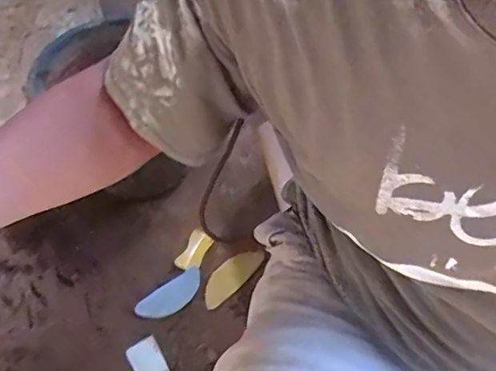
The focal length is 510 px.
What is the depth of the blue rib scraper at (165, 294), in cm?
81.7
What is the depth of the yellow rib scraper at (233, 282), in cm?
84.3
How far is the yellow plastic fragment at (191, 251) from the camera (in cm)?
85.3
